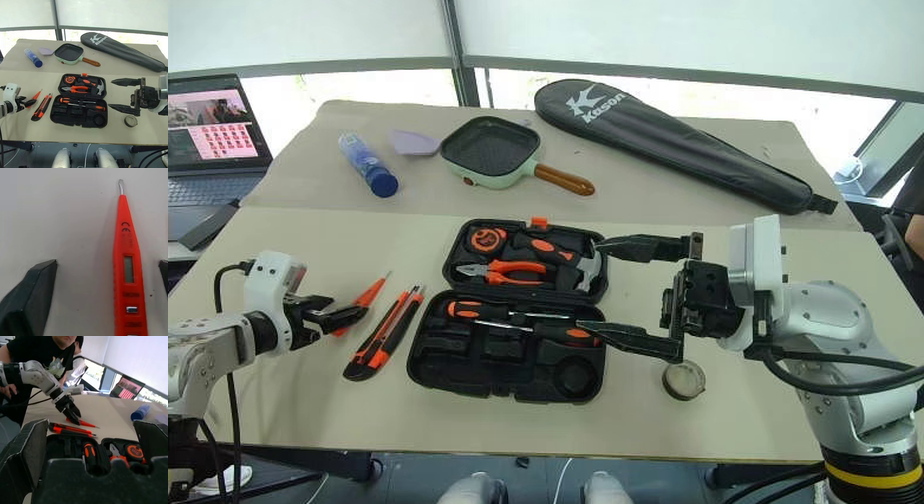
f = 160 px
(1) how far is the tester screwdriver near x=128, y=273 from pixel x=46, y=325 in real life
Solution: About 2.1in
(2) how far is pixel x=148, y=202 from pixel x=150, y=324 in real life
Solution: About 3.3in
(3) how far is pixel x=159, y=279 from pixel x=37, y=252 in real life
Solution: About 3.1in
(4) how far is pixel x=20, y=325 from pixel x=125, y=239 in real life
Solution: About 2.9in
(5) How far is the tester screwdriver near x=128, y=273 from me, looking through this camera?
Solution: About 3.7in
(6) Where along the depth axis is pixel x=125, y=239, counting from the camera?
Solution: About 4.0in
